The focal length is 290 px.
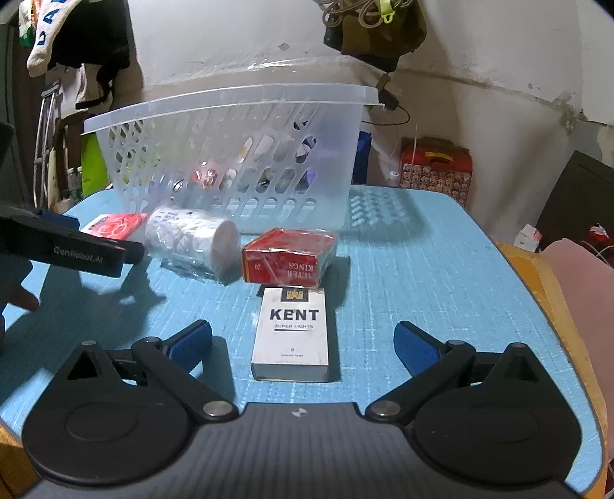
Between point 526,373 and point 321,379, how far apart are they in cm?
9.1

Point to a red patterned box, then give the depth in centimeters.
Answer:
[436,169], 86.6 centimeters

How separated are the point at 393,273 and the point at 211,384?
14.7 centimetres

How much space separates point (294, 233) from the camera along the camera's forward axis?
196 mm

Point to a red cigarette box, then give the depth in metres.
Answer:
(288, 257), 0.165 metres

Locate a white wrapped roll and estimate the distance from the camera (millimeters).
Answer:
(192,242), 184 millimeters

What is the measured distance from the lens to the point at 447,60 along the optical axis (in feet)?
2.295

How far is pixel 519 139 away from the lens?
764 millimetres

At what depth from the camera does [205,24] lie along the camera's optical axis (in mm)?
755

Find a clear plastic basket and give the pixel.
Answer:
(230, 104)

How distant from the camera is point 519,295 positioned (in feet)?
0.579

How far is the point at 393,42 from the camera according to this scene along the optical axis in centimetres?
55.8

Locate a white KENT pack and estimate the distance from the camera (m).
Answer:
(292, 334), 0.137 m

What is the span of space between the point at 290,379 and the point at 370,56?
829 mm

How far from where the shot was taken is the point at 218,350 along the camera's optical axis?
0.145 meters

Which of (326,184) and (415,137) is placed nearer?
(326,184)

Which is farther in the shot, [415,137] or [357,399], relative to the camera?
[415,137]

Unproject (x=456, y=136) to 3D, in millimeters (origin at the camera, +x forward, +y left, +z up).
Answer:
(831, -531, 417)

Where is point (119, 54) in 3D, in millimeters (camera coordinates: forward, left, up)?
(737, 729, 800)

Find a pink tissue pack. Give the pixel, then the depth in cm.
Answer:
(115, 227), 21.6 cm

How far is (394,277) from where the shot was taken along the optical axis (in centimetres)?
20.1

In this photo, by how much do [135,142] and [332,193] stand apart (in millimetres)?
179

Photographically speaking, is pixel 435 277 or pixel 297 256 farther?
pixel 435 277
